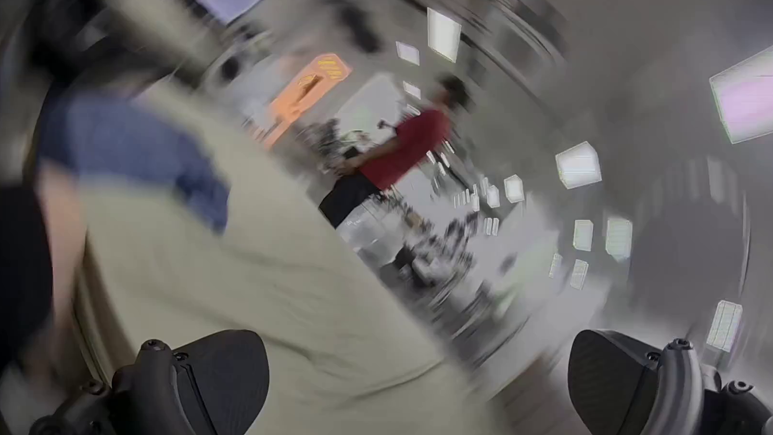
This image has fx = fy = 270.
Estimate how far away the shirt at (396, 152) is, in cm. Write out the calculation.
Real size ~ 65.5 cm
Opposite edges: (367, 178), (444, 113)
Size in the image = sqrt((444 - 367)**2 + (178 - 113)**2) = 101 px
Depth = focal length * real size / size in the image = 270 * 65.5 / 101 = 175.1 cm
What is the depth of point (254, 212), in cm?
67.1
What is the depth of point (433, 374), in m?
1.10
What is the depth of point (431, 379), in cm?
101.7
